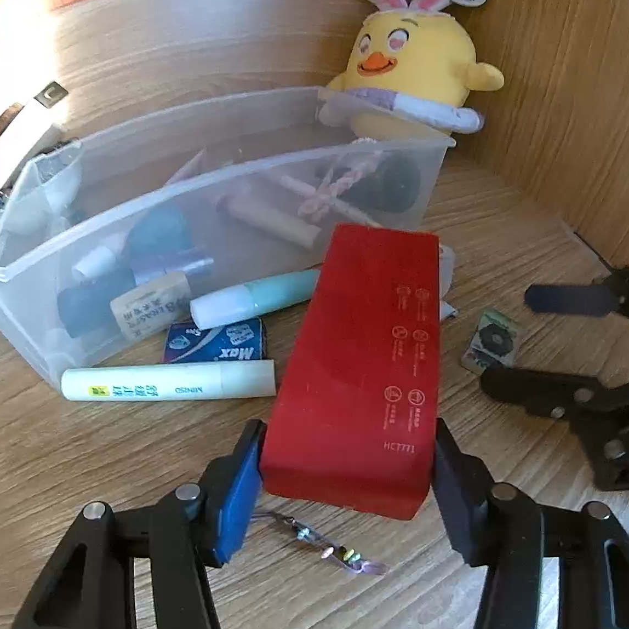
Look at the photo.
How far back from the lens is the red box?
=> about 0.106 m
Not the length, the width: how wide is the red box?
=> about 0.053 m
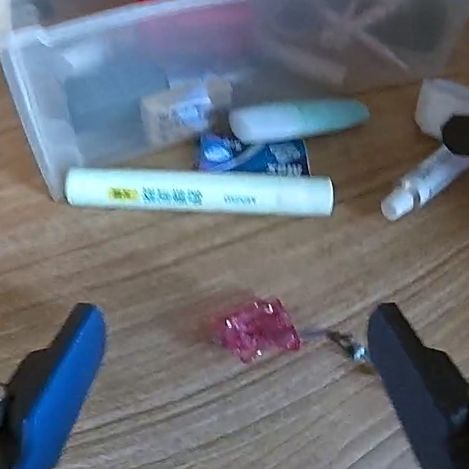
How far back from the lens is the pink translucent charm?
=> about 0.139 m
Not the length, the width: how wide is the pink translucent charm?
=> about 0.024 m
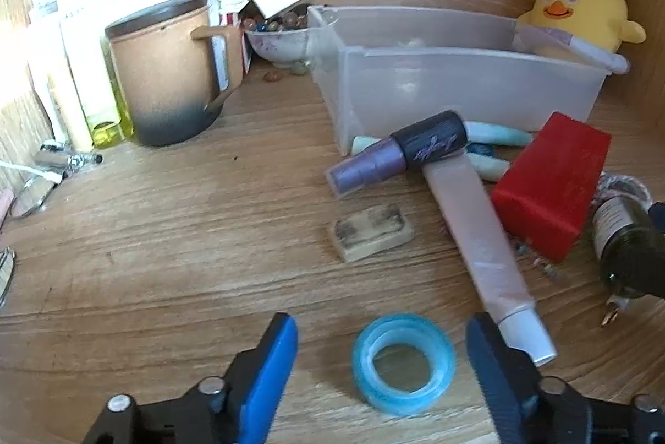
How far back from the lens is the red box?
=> about 0.175 m
